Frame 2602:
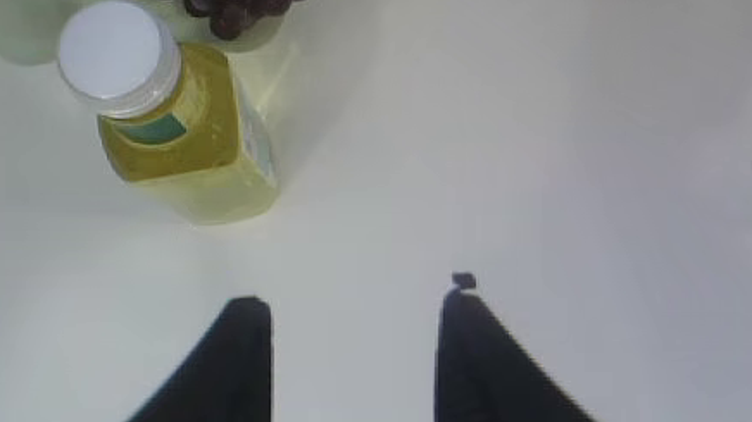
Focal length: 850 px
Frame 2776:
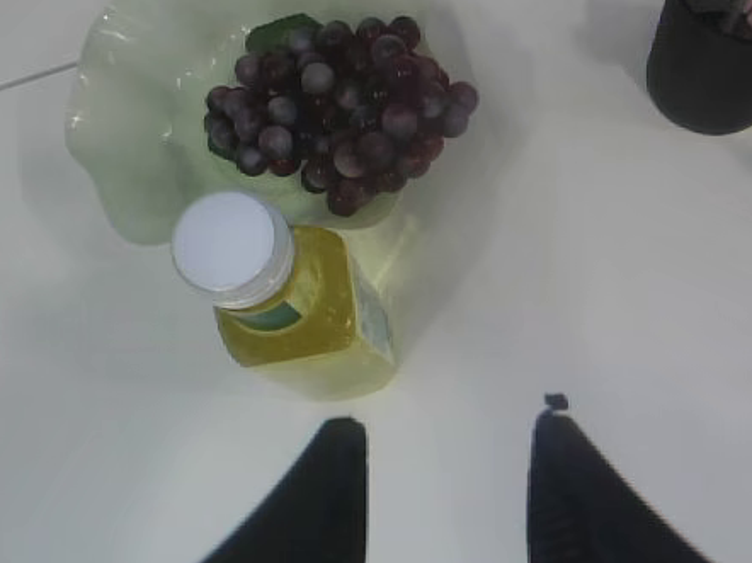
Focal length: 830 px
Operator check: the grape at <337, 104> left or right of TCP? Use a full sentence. Horizontally, the grape at <337, 104> is offset from the gripper to the left.
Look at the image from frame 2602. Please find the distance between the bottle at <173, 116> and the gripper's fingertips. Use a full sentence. The gap from the gripper tips to the bottle at <173, 116> is around 22.6 cm.
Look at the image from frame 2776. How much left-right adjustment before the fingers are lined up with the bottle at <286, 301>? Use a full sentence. Laterally, the bottle at <286, 301> lies away from the gripper tips by 6.0 cm to the left.
